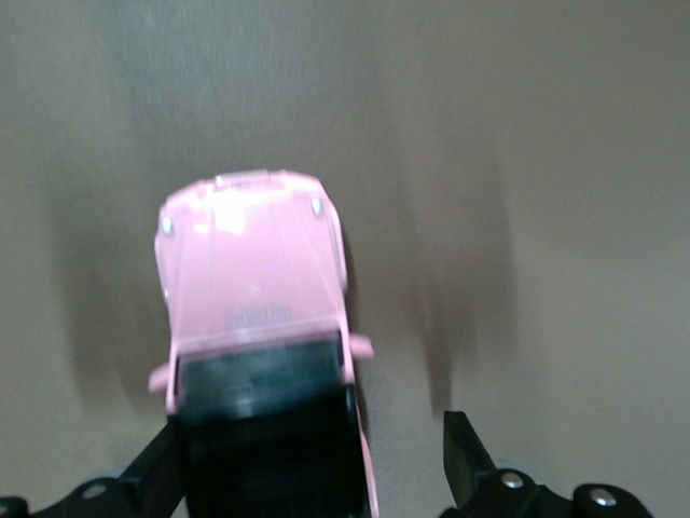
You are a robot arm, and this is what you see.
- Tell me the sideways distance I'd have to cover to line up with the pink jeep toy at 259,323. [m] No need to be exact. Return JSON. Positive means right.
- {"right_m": -0.02}
